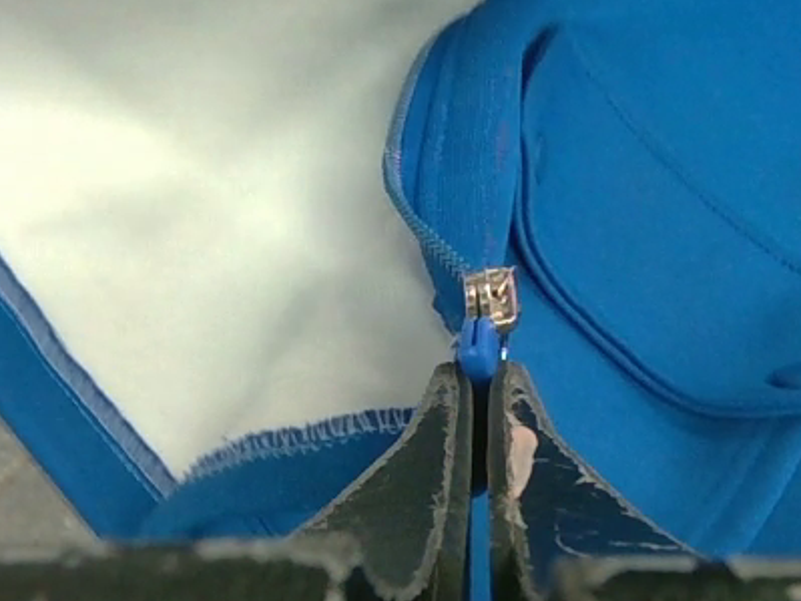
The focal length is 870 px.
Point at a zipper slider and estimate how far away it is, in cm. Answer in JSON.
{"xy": [490, 284], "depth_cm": 14.1}
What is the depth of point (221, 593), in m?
0.033
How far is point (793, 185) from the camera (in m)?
0.297
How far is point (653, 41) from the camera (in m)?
0.316
